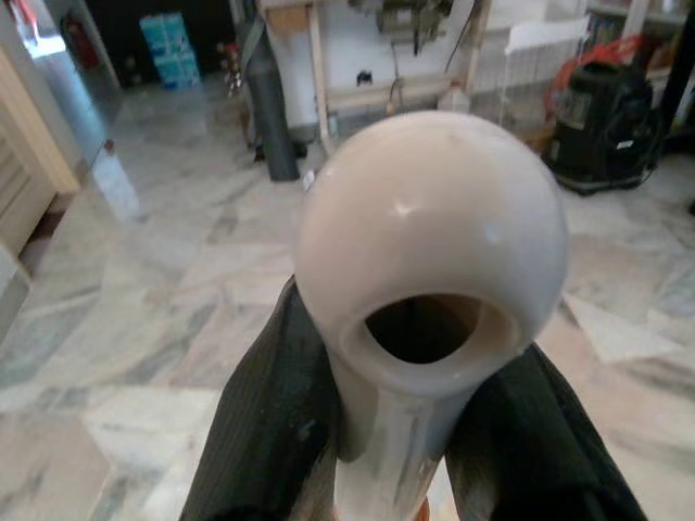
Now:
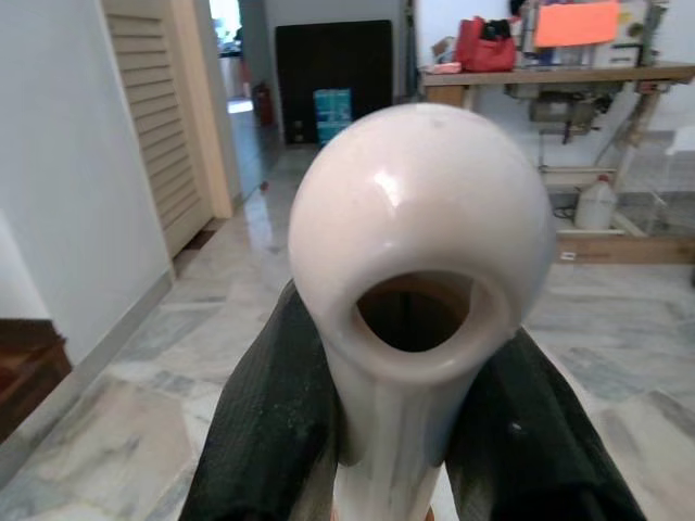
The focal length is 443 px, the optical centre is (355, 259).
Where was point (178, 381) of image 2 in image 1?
[70, 394]
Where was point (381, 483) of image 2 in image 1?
on the gripper
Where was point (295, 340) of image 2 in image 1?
on the gripper
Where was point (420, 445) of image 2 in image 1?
on the gripper
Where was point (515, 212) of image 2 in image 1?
moved
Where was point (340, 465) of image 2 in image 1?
on the gripper
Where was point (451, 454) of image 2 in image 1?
on the gripper
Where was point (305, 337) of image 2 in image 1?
on the gripper
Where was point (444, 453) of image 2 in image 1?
on the gripper
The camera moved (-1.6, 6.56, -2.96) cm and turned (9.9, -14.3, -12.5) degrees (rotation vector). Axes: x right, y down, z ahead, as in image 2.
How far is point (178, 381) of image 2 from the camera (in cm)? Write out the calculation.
In image 1: (70, 394)
Lens distortion: small
Corrected for the turn = (70, 394) rotated by (-9.9, 14.3, 12.5) degrees = (169, 409)
Shift in y = 409 - 381 = 28 px
Pixels from centre = 409 - 259 = 150 px
Depth = (focal length * move down - pixels from centre * move ahead) / shift = (443 * 6.56 - 150 * (-2.96)) / 28 = (2906.08 - (-444)) / 28 = 3350.08 / 28 = 119.6 cm
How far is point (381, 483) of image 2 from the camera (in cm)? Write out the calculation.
In image 1: it moves with the camera, so can't triangulate
Estimated depth ~ 7.9 cm
